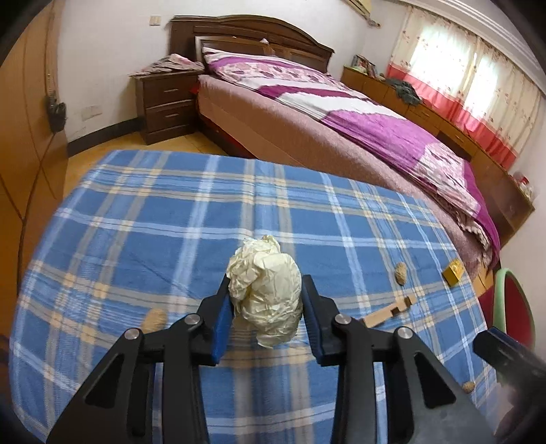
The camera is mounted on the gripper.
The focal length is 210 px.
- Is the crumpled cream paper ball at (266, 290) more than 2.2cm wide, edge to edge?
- Yes.
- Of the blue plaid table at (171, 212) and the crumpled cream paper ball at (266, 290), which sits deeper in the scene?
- The blue plaid table.
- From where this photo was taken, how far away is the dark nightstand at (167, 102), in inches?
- Approximately 44.4in.
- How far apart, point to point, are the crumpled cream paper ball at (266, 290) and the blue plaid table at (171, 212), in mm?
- Approximately 134mm.
